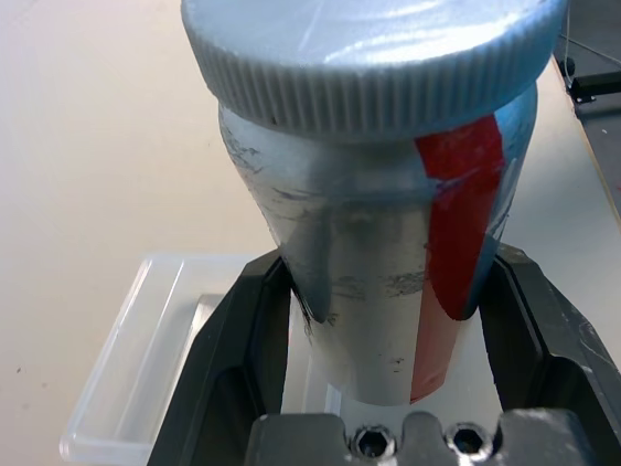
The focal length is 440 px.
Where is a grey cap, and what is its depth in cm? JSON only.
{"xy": [329, 57], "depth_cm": 5.6}
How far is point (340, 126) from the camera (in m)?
0.061
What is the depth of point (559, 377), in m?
0.084
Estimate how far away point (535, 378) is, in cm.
8.7
